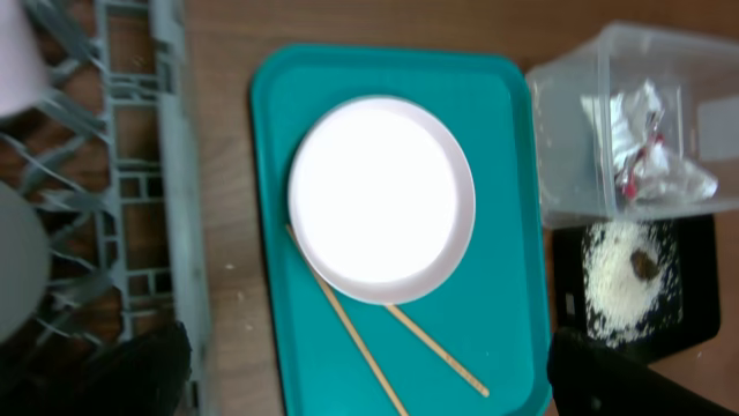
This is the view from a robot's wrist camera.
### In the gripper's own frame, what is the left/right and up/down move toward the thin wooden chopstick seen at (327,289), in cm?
left: 3.9 centimeters and down: 14.3 centimeters

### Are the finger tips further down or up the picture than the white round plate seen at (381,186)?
down

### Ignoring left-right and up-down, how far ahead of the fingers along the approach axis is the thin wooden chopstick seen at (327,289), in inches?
8.0 inches

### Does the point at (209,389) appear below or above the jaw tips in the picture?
below

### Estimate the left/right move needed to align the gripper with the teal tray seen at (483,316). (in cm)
right: 12.4 centimeters

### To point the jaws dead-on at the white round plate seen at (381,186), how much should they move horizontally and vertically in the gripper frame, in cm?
right: 1.0 centimeters and down: 6.5 centimeters

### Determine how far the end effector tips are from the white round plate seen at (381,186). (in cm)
26.6 centimeters

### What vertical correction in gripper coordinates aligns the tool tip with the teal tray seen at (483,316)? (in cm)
down: 21.4 centimeters

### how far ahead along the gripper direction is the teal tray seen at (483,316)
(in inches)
9.7 inches

